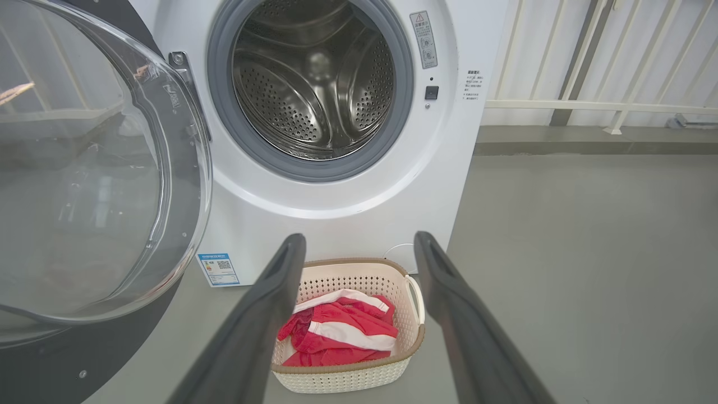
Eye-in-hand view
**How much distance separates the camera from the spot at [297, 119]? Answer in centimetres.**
86.2 centimetres.

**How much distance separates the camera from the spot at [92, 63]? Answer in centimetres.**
26.1 centimetres.

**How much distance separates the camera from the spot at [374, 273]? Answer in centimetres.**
62.3 centimetres.

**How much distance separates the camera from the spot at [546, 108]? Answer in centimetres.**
147.4 centimetres.

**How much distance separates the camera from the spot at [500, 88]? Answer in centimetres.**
143.6 centimetres.

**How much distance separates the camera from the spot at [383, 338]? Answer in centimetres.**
50.3 centimetres.

